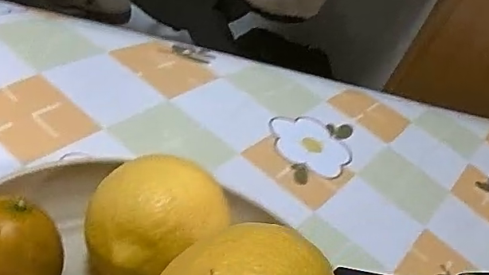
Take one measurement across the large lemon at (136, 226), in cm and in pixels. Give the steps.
Actual size ≈ 5.7 cm
Edges: (90, 265), (203, 170)
Size in pixels = sqrt((203 - 90)^2 + (265 - 170)^2) = 148 px
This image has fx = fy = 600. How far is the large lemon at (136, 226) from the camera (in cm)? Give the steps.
Distance = focal length * actual size / size in pixels = 600 * 5.7 / 148 = 23.1 cm
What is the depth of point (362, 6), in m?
1.123
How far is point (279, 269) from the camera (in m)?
0.155
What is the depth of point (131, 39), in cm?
39.2
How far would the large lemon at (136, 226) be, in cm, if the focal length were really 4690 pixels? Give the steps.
Distance = focal length * actual size / size in pixels = 4690 * 5.7 / 148 = 180.6 cm
